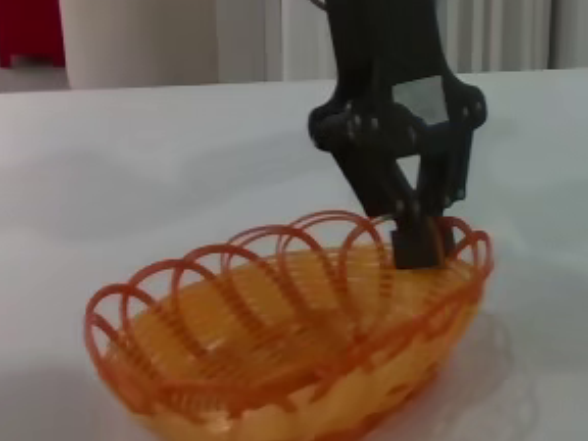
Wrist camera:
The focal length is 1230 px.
**How far from the camera would you say the point at (537, 62) is?**
2124 mm.

**How far from the camera would you say the point at (366, 427) is?**
453 mm.

**How far from the camera would you say the point at (321, 339) is?**
511 mm.

**How far from the camera would you say the point at (533, 43) is?**
2110 mm.

